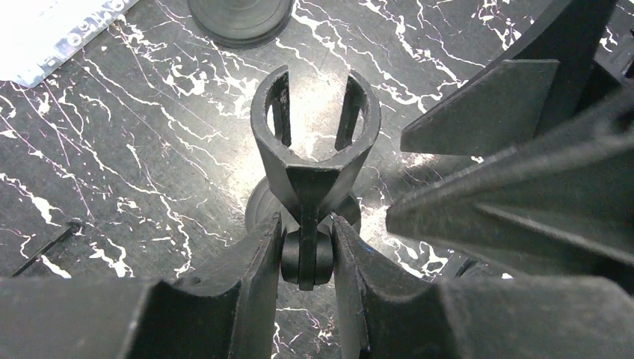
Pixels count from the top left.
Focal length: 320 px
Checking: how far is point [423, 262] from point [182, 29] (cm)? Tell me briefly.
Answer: Estimated: 35.1 centimeters.
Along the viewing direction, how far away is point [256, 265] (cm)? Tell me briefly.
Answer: Around 8.5 centimeters.
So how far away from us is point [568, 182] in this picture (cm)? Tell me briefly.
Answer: Estimated at 9.6 centimeters.
